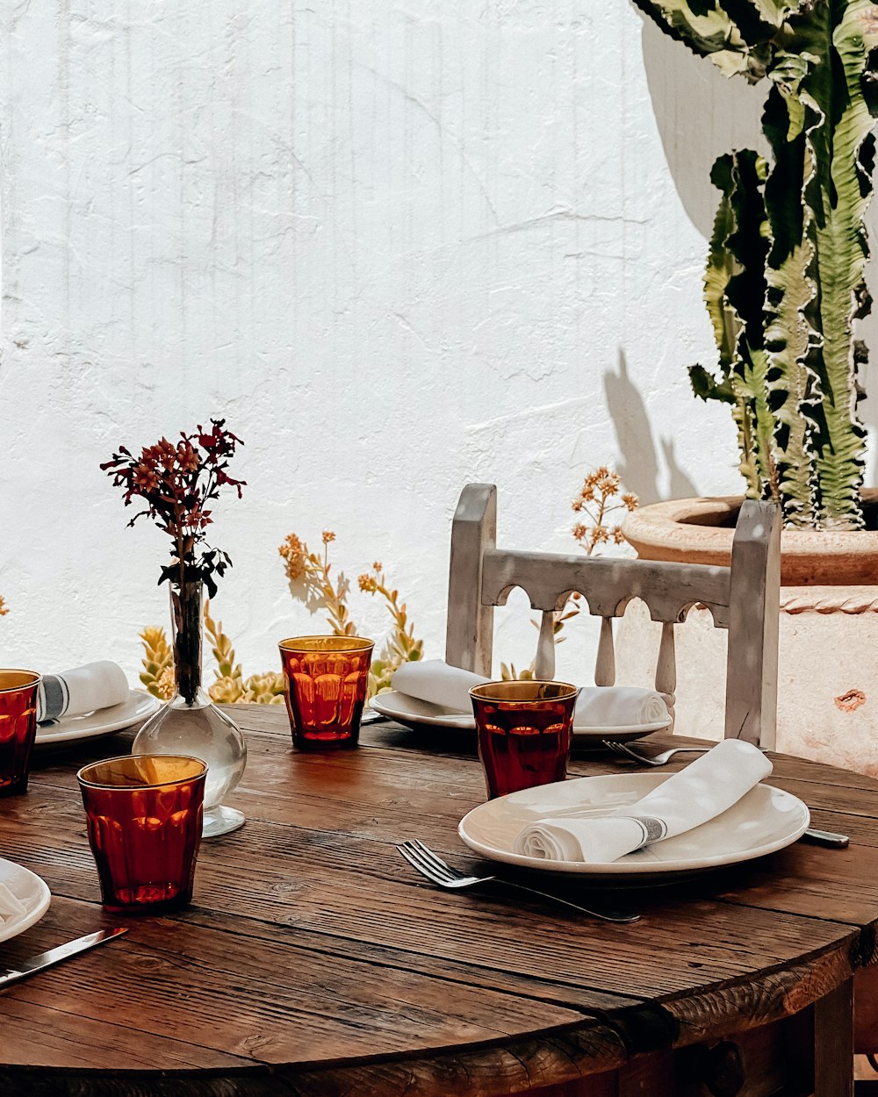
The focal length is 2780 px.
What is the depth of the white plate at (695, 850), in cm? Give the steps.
Edge pixels: (459, 826), (808, 826)
Real size: about 27.6 cm
Apparent size = 808 - 459 = 349 px
Depth = focal length * real size / apparent size = 2780 * 27.6 / 349 = 219.9 cm
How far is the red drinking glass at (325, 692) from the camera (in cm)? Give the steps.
Edge pixels: (325, 636), (325, 749)
Real size: about 10.4 cm
Apparent size = 749 - 636 = 113 px
Depth = focal length * real size / apparent size = 2780 * 10.4 / 113 = 255.9 cm
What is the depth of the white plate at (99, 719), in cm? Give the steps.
Edge pixels: (35, 744), (156, 698)
Real size: about 11.9 cm
Apparent size = sqrt((156 - 35)^2 + (744 - 698)^2) = 129 px
Depth = focal length * real size / apparent size = 2780 * 11.9 / 129 = 256.4 cm
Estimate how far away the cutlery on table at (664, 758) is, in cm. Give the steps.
Edge pixels: (613, 741), (845, 848)
Real size: about 23.0 cm
Apparent size = sqrt((845 - 613)^2 + (848 - 741)^2) = 255 px
Depth = focal length * real size / apparent size = 2780 * 23.0 / 255 = 250.7 cm
